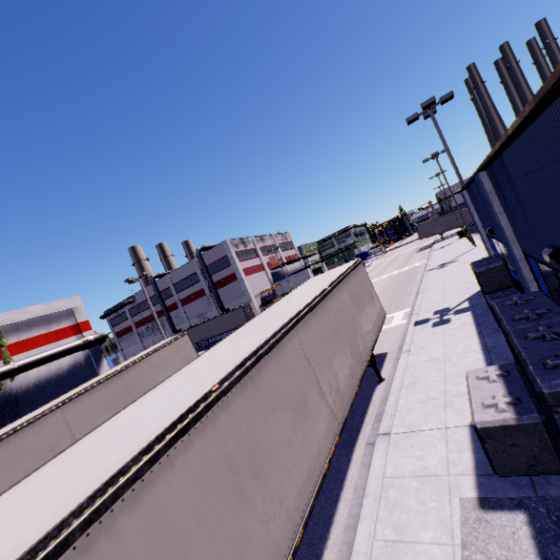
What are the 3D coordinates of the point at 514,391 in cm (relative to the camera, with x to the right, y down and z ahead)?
(412, 197, 532)

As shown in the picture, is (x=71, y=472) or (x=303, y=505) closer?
(x=71, y=472)

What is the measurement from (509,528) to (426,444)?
2179mm

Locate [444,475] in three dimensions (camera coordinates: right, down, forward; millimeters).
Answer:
(3037, 3627, 5629)

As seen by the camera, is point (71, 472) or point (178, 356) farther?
point (178, 356)

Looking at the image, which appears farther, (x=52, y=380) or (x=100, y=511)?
(x=52, y=380)

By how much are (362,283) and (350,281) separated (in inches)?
50.4

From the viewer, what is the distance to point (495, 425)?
191 inches

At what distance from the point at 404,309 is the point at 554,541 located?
51.9ft

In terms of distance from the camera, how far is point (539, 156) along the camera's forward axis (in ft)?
13.6

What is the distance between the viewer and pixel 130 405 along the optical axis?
19.8 feet

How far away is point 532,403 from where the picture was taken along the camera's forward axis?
4873 mm

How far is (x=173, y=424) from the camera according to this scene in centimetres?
383

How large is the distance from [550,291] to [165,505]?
30.6 ft

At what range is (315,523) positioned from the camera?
6.30 metres

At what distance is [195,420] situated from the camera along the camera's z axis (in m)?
4.09

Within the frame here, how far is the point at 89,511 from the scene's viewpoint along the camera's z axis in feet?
9.45

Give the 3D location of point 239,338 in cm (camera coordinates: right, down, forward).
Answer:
(-101, 148, 772)

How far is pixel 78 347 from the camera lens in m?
26.2

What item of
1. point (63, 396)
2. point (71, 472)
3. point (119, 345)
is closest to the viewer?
point (71, 472)

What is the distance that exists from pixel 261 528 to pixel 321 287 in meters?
6.62

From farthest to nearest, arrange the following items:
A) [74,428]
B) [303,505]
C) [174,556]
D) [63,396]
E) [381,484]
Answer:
[63,396], [74,428], [381,484], [303,505], [174,556]

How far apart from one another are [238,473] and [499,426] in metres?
4.13
